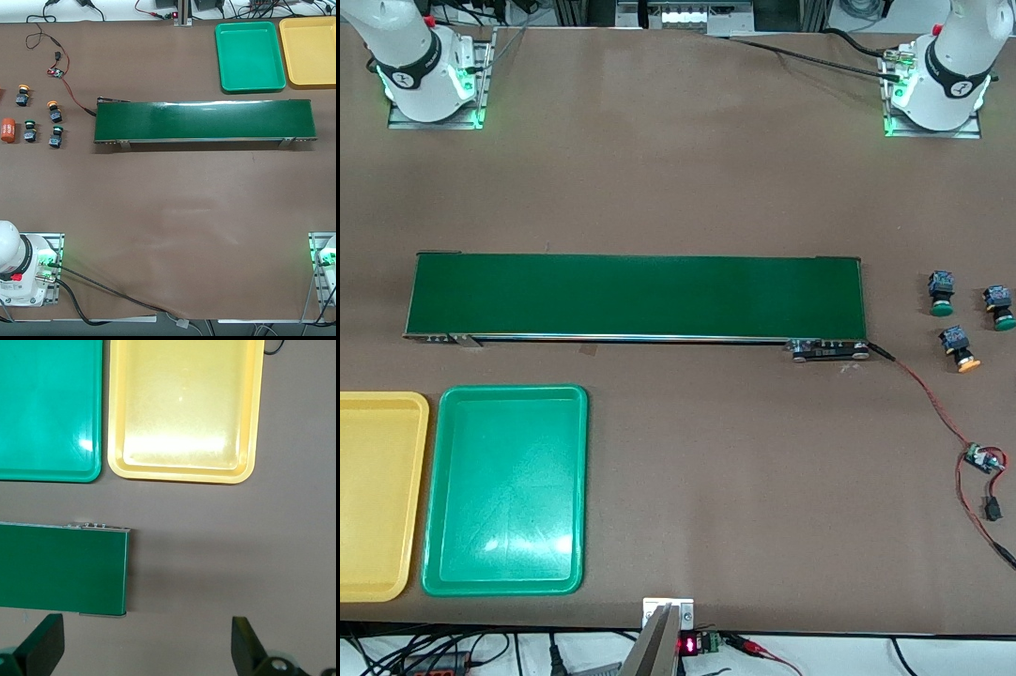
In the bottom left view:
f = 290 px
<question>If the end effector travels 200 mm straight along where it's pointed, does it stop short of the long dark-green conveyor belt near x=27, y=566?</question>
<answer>Yes.</answer>
